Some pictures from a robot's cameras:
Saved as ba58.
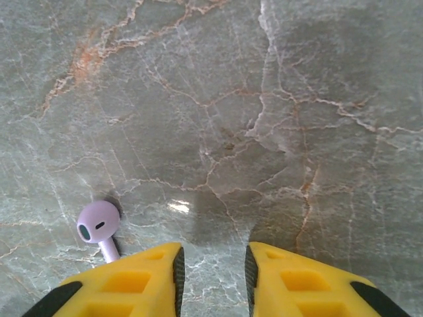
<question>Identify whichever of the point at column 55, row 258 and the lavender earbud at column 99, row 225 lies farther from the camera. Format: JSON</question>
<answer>{"result": "point at column 55, row 258"}</answer>
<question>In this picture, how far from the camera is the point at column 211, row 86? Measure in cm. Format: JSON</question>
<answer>{"result_cm": 7.7}</answer>
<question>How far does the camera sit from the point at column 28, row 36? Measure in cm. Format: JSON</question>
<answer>{"result_cm": 9.3}</answer>
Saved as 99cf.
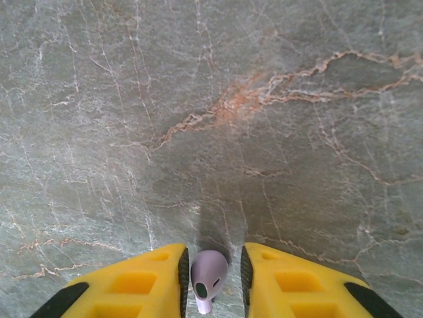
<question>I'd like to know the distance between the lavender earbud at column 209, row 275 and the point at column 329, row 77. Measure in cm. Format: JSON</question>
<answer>{"result_cm": 7.1}</answer>
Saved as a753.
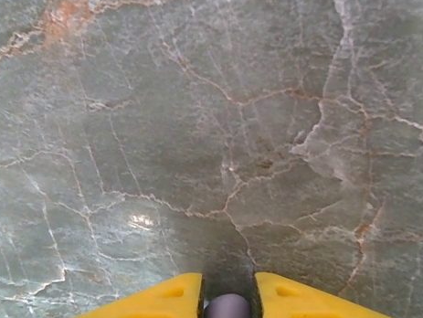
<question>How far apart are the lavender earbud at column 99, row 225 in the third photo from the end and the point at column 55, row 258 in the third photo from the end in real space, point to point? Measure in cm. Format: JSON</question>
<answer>{"result_cm": 5.7}</answer>
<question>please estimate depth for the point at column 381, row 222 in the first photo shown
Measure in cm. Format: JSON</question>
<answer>{"result_cm": 7.4}</answer>
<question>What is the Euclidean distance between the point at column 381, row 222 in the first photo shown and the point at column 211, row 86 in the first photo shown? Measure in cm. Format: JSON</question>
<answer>{"result_cm": 6.4}</answer>
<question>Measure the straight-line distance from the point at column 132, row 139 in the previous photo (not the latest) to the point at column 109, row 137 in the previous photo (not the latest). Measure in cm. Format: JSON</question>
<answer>{"result_cm": 1.1}</answer>
